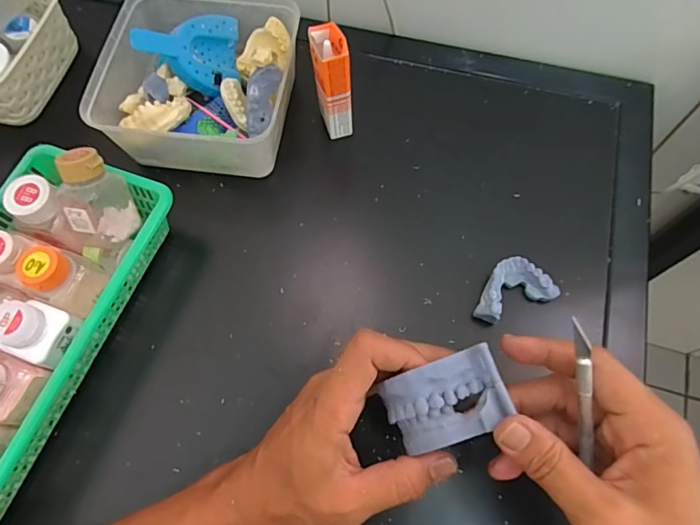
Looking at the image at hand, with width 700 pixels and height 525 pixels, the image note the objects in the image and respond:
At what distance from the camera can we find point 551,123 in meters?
0.469

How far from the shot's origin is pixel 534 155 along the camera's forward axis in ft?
1.496

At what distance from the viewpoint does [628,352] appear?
0.378 meters

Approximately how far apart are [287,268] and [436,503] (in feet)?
0.705

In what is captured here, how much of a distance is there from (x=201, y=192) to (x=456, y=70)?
0.933 ft

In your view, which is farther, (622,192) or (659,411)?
(622,192)

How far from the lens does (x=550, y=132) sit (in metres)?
0.467

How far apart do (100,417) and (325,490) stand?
0.222 meters

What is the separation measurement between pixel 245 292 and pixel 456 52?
13.01 inches

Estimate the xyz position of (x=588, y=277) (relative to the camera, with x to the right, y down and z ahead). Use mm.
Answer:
(202, 12, 405)

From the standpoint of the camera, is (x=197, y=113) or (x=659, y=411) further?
(x=197, y=113)

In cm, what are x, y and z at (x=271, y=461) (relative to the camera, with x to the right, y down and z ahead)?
(-4.8, 12.1, 29.0)

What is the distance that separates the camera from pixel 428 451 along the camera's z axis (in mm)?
267

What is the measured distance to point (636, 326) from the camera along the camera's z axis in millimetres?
389

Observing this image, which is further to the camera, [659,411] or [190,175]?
[190,175]

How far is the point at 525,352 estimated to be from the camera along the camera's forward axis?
272 millimetres

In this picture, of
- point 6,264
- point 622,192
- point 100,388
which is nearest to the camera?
point 6,264

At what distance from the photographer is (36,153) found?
0.393m

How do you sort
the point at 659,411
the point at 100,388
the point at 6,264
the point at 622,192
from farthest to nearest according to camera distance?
the point at 622,192
the point at 100,388
the point at 6,264
the point at 659,411

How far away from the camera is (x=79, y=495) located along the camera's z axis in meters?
0.375

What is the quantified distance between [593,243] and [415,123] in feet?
0.647

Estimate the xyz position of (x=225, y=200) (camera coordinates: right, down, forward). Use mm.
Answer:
(-115, -58, 442)
